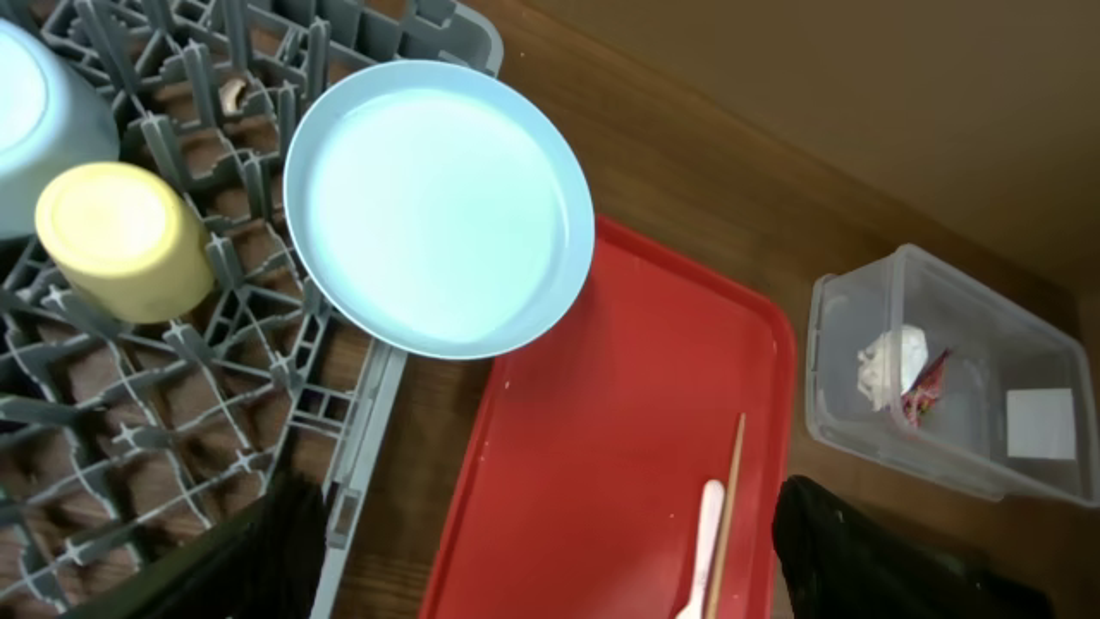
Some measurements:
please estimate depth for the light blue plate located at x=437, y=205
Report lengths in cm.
34.3 centimetres
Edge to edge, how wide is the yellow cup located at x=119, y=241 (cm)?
6.2 centimetres
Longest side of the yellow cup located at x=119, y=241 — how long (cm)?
9.5 centimetres
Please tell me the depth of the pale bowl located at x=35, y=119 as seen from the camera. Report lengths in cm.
27.1 centimetres
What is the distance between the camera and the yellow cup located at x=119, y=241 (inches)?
10.2 inches
